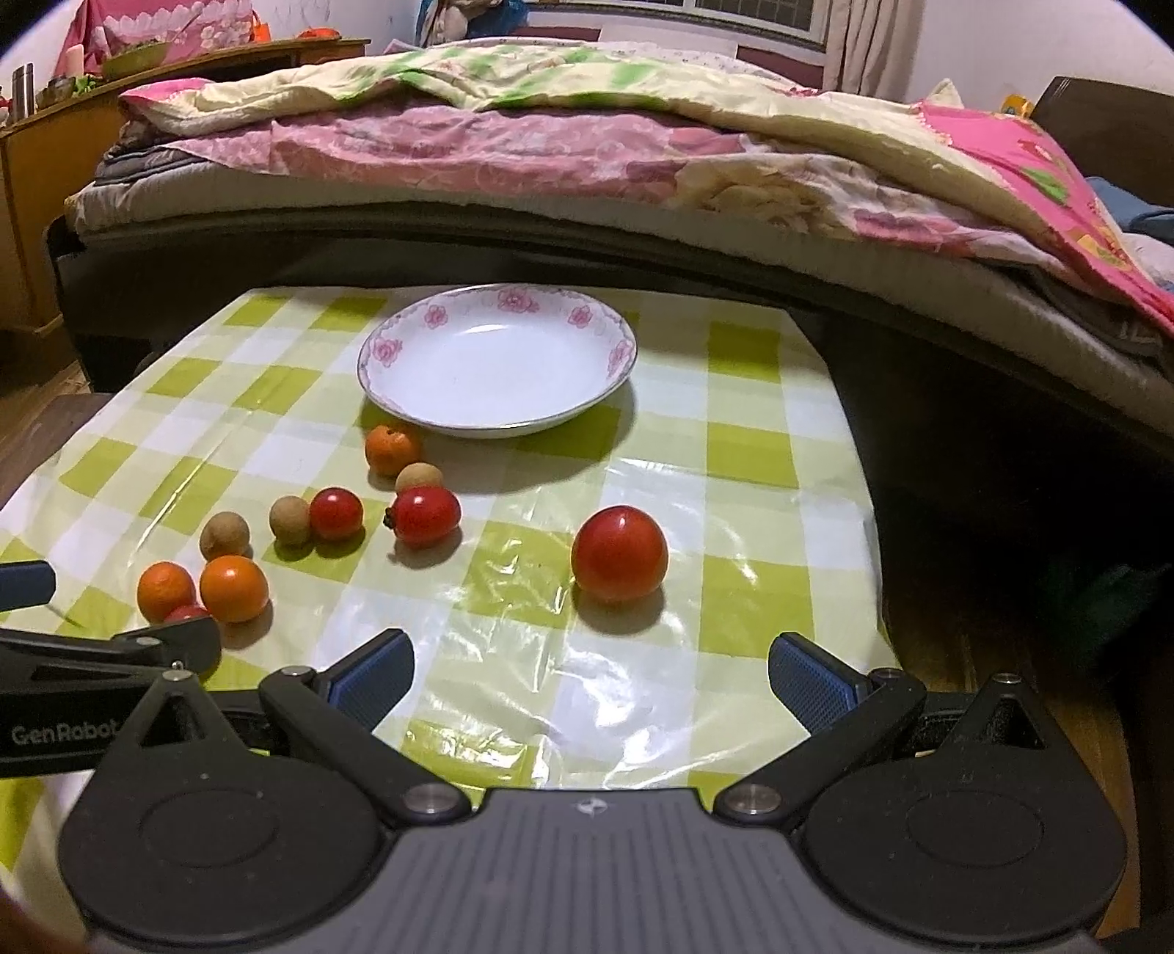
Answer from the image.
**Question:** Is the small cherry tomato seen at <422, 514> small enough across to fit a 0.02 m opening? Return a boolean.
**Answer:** False

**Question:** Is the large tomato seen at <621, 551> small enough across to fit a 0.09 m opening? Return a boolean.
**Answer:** True

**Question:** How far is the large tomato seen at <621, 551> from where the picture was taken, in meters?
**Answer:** 0.228 m

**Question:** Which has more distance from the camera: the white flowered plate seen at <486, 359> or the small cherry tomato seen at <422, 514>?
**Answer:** The white flowered plate

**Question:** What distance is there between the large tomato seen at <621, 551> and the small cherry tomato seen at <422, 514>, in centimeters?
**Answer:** 9.7 cm

